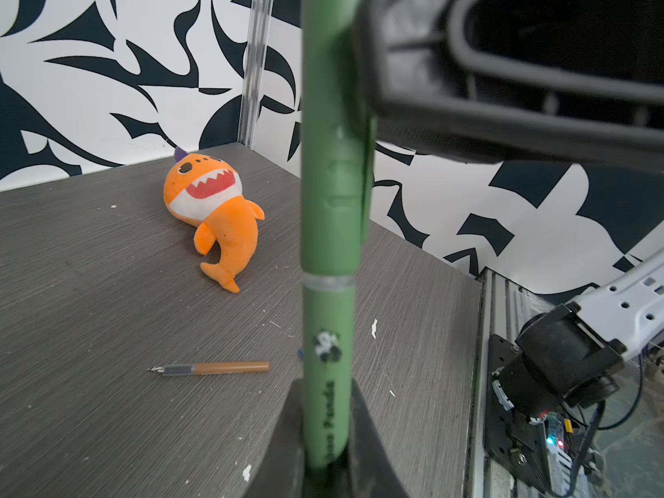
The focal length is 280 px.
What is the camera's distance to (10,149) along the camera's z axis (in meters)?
0.409

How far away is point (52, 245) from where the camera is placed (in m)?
0.357

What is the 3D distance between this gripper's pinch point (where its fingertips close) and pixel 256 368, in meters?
0.253

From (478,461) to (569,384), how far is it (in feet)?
0.419

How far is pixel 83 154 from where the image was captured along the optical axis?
0.494m

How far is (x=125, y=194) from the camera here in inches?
18.64

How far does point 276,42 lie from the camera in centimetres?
68.2

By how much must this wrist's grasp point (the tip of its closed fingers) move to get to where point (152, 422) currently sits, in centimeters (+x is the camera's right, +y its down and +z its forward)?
(-16.4, 10.4, 16.4)

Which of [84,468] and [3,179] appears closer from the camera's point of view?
[84,468]

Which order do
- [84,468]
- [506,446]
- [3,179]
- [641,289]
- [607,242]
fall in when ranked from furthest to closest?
[607,242], [3,179], [506,446], [641,289], [84,468]

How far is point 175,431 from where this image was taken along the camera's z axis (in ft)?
0.857

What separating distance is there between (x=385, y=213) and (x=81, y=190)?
0.624 m

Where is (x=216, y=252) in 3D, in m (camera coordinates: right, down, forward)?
(-0.186, 0.004, 0.440)

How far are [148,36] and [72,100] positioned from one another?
0.579ft

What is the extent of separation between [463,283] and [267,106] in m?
0.654

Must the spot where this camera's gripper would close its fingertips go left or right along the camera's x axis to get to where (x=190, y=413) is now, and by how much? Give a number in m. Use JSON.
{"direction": "left", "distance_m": 0.136}

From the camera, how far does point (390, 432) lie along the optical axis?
12.79 inches

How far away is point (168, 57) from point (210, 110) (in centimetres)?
15.0

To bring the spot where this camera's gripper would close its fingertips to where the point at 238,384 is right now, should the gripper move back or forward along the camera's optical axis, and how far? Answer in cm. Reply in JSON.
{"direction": "forward", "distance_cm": 21.2}

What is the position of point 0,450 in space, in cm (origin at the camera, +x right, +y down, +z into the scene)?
(-26.2, 14.8, 21.6)

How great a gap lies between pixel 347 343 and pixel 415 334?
0.419m

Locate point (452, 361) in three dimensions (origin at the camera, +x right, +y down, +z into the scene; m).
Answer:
(0.180, 0.156, 0.431)

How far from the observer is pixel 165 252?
0.409 metres

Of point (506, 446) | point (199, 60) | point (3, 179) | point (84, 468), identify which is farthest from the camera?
point (199, 60)

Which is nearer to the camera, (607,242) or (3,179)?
(3,179)

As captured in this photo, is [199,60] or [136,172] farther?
[199,60]

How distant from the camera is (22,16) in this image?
357 millimetres
